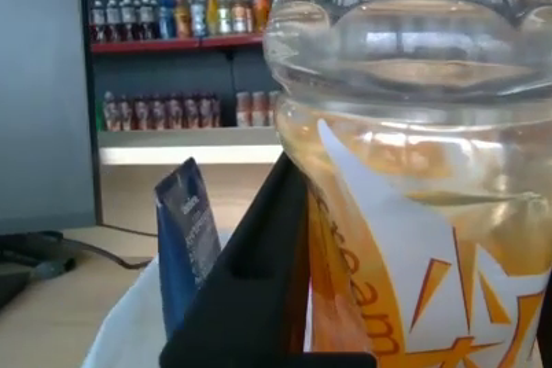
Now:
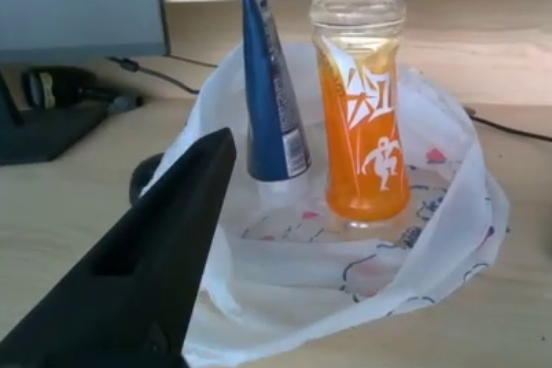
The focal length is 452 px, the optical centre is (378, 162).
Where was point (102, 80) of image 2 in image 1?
[29, 237]
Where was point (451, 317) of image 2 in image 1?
out of view
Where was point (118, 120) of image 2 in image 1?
[38, 291]
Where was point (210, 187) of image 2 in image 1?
on the gripper
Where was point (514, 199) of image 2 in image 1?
out of view
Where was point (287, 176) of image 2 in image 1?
out of view
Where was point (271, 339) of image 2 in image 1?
out of view
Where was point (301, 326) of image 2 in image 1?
out of view
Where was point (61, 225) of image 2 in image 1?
out of view
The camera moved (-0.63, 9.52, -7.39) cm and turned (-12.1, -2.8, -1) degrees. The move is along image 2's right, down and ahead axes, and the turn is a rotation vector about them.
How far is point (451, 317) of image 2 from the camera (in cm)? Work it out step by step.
Same point in image 1: out of view, so can't triangulate
Depth ~ 28.3 cm
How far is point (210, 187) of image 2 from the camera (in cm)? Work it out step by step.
Same point in image 1: it moves with the camera, so can't triangulate
Depth ~ 10.3 cm
